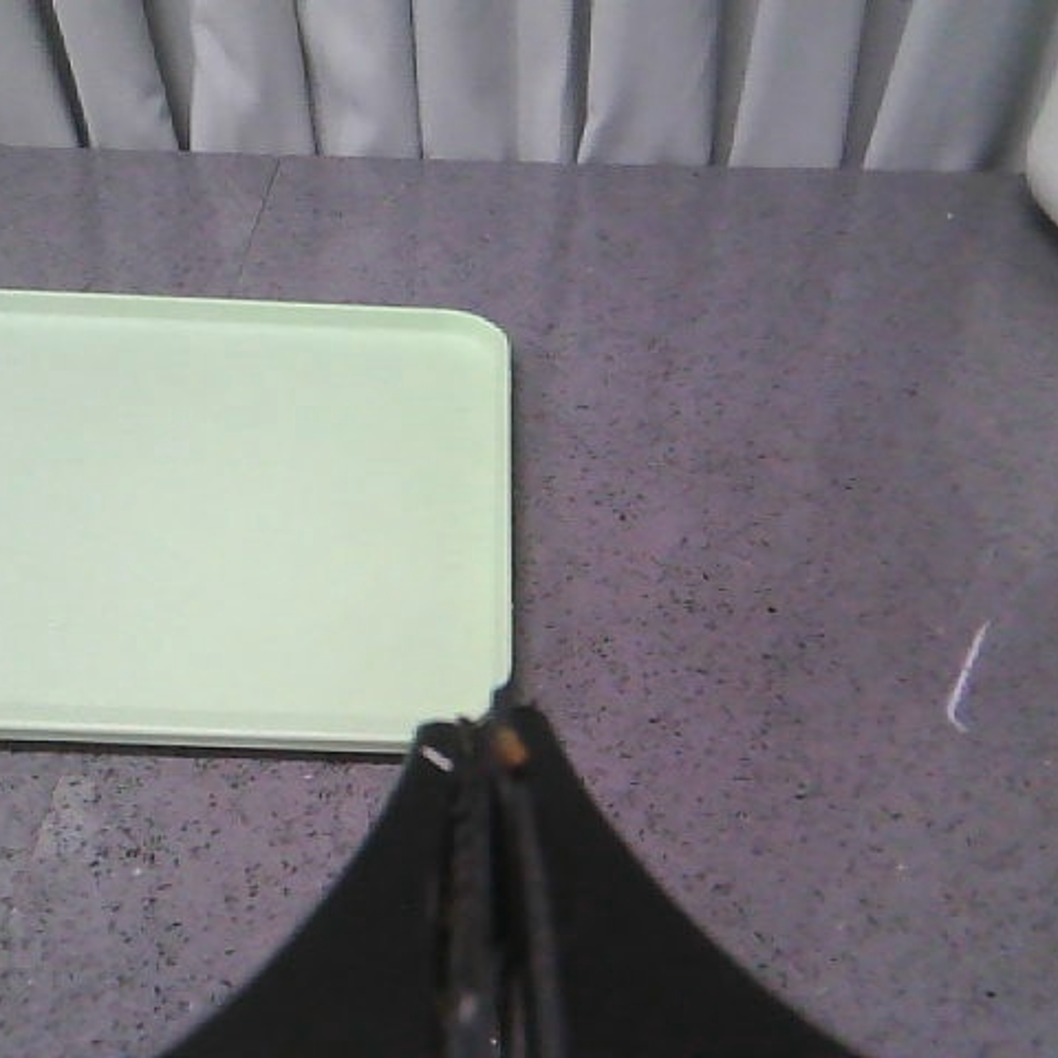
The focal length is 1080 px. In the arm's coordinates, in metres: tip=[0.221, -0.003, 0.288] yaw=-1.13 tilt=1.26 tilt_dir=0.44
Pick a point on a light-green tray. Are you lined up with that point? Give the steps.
Light-green tray: pixel (117, 505)
Going straight down, the gripper lands: below the image
Error right in the image ≈ -0.138 m
Error up in the image ≈ 0.258 m
Image right, in the arm's axes = (cos(yaw), sin(yaw)) = (cos(-1.13), sin(-1.13)) = (0.427, -0.904)
Image up, in the arm's axes = (-sin(yaw), cos(yaw)) = (0.904, 0.427)
Move = error right × image right + error up × image up = -0.138 × (0.427, -0.904) + 0.258 × (0.904, 0.427) = (0.174, 0.235) m
Target = tip + move = (0.221, -0.003) + (0.174, 0.235) = (0.395, 0.232) m
Distance to move = √(0.174² + 0.235²) = 0.292 m
Lined up (within 0.02 m)? 0.292 ≥ 0.02, so no
